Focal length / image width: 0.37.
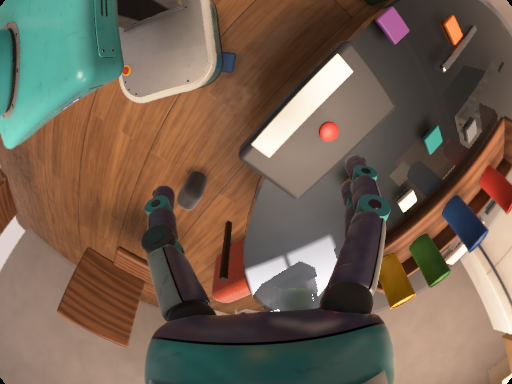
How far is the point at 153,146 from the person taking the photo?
99.3 centimetres

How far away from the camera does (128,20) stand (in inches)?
14.14

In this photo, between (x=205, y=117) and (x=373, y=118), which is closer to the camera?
(x=373, y=118)

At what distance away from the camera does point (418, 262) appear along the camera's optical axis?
1.033 feet

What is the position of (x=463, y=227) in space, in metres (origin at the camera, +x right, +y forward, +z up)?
(0.432, 0.220, -0.074)

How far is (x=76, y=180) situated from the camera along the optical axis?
3.575 ft

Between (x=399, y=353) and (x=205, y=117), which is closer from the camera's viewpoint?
(x=205, y=117)

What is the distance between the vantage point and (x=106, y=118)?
0.851 meters

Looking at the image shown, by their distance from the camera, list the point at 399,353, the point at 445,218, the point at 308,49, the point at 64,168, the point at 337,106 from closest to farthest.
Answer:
the point at 337,106 → the point at 445,218 → the point at 308,49 → the point at 64,168 → the point at 399,353

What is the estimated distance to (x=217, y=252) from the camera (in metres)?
1.585

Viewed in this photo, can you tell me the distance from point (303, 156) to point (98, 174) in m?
1.508

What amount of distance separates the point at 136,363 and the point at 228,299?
2529 millimetres

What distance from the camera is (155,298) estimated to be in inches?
93.72

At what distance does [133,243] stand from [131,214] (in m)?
0.427

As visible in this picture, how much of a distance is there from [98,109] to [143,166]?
0.495 metres

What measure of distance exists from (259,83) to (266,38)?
0.774ft

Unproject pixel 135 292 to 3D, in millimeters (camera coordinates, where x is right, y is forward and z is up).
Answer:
(-718, 865, -599)

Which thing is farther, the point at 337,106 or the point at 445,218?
the point at 445,218

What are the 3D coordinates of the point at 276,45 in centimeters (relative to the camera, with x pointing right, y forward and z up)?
(9.7, 70.9, 69.0)

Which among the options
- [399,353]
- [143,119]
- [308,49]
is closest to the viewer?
[308,49]

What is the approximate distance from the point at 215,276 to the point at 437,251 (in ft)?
4.646

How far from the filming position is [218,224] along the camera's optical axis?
1.377 metres

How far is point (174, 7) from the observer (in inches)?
15.58
